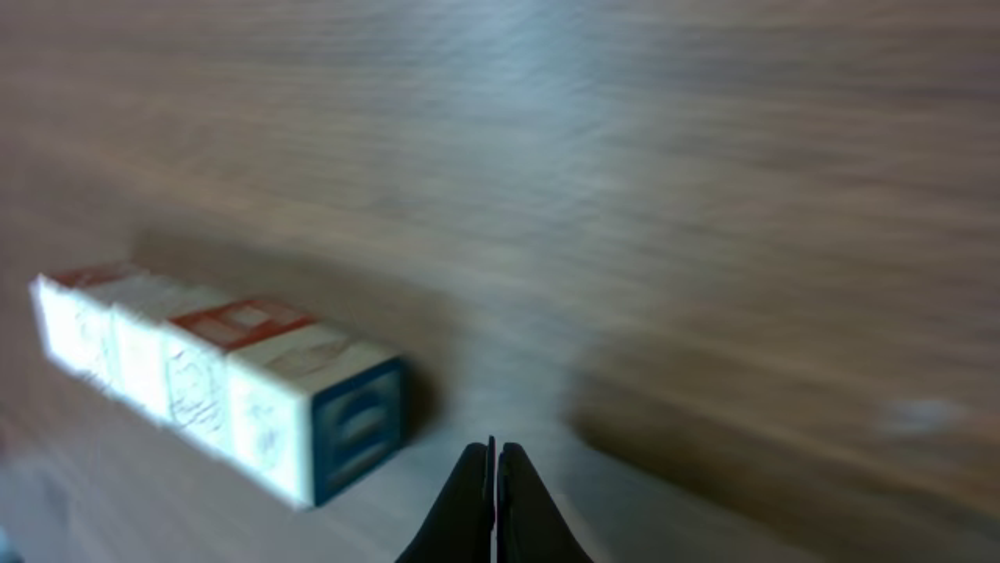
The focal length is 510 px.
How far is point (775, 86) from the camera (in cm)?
7.3
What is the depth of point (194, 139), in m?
0.158
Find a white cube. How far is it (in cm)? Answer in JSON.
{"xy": [314, 377], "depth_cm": 11.1}
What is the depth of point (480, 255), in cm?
10.7
